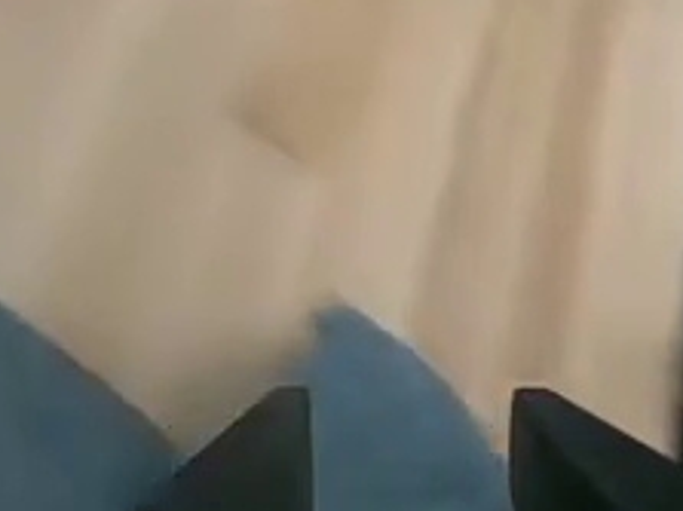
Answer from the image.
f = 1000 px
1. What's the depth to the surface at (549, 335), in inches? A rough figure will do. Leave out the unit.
17
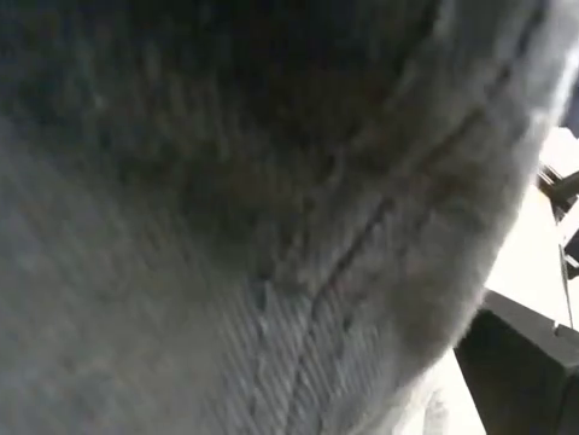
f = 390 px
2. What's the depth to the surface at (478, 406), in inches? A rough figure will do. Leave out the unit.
3
